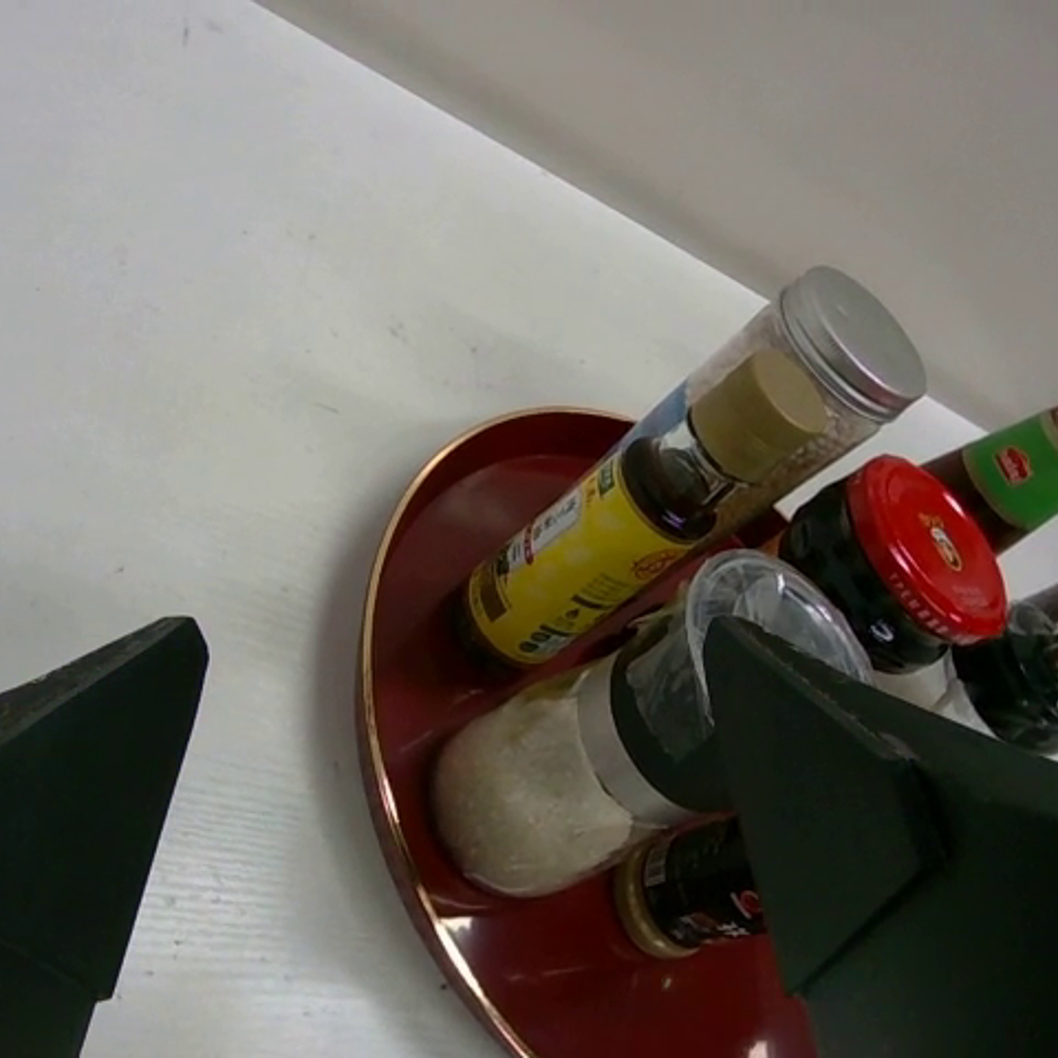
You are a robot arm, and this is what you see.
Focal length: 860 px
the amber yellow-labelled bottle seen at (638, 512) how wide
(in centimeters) 3.8 cm
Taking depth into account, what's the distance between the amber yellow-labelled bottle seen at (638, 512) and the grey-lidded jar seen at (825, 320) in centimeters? 9.3 cm
